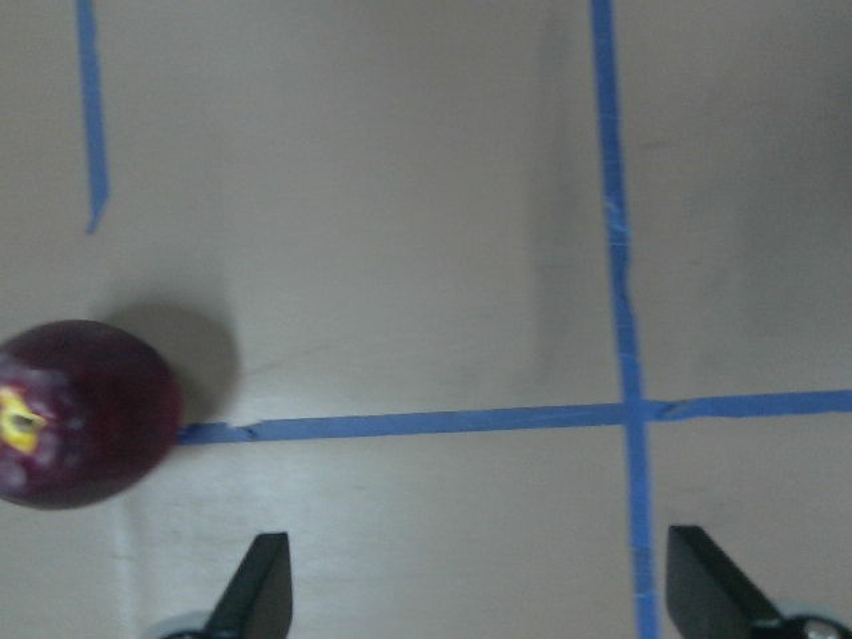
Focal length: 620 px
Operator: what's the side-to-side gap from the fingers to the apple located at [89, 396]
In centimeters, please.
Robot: Probably 14.9 centimeters to the left.
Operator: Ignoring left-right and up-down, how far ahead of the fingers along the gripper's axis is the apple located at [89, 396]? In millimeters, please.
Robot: 92 millimeters.
